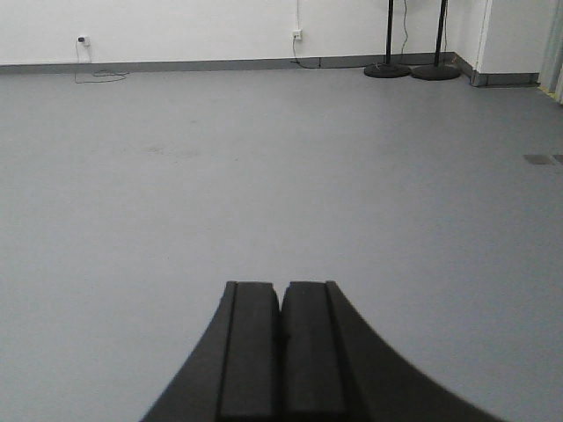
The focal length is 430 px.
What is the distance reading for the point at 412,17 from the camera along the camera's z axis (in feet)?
11.710

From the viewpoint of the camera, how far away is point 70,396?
110.2 centimetres

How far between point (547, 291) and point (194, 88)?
2.974 meters

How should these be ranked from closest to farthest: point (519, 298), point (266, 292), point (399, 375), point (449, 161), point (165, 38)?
point (399, 375) < point (266, 292) < point (519, 298) < point (449, 161) < point (165, 38)

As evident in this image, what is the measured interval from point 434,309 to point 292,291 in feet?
4.181

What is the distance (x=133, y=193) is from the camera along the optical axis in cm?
203.1

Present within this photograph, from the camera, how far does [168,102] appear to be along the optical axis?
10.806ft

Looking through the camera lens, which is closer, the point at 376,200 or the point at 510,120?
the point at 376,200

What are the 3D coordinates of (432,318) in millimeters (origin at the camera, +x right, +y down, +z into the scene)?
(426, 352, 1265)

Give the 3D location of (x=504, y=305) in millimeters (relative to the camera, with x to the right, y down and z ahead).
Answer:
(647, 321, 1298)

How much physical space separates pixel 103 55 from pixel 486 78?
3365 millimetres

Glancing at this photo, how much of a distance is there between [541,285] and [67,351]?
1.417 meters

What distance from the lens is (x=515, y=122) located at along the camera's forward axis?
2534 mm

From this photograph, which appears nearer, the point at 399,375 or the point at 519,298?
the point at 399,375

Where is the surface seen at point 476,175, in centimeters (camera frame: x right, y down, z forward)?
(87.7, -9.8, 201.0)

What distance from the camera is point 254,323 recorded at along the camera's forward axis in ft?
0.391

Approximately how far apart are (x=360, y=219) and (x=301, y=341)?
165.9cm

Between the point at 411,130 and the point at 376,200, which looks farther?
the point at 411,130

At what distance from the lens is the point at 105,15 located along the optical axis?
399.5 cm

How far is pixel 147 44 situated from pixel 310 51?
4.984 feet

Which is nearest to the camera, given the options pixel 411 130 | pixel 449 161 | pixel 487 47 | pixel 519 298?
pixel 519 298

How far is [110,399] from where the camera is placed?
3.571 ft

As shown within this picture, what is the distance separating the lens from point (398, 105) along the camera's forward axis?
293.2cm
